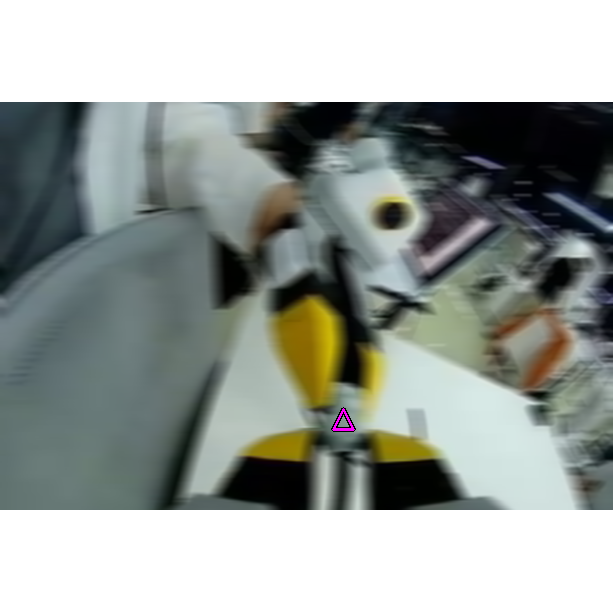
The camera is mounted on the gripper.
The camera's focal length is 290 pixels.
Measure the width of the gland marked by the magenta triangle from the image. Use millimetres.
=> I'd say 19 mm.
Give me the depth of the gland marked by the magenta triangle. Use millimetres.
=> Somewhere near 114 mm.
